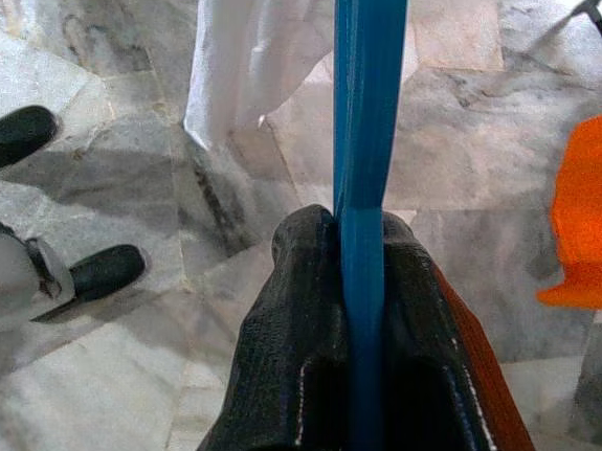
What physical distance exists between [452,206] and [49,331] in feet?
2.37

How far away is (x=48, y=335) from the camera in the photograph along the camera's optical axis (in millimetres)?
656

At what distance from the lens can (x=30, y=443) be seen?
63.8 centimetres

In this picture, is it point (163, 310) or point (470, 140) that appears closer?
point (163, 310)

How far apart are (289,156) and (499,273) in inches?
18.34

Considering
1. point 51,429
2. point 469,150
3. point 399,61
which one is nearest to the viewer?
point 399,61

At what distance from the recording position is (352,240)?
0.218ft

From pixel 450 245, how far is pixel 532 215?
0.20 meters

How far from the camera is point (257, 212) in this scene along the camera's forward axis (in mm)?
728

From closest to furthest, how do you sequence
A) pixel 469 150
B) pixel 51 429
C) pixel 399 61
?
pixel 399 61
pixel 51 429
pixel 469 150

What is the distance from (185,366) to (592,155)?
31.08 inches

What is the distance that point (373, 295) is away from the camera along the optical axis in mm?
65

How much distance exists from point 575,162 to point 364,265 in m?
0.87

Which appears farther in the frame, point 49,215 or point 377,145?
point 49,215

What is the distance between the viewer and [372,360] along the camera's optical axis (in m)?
0.06

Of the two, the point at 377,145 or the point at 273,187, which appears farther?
the point at 273,187

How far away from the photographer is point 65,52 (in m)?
0.71

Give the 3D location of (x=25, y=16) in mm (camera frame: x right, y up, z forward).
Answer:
(-454, 346, 709)

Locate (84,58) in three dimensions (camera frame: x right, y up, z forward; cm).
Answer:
(-36.3, 28.0, 71.5)

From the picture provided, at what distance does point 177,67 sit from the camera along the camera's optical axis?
0.74m

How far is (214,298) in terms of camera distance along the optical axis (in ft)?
2.31

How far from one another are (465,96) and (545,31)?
0.872 feet

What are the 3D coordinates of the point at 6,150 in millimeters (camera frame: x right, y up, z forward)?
(-447, 115, 655)
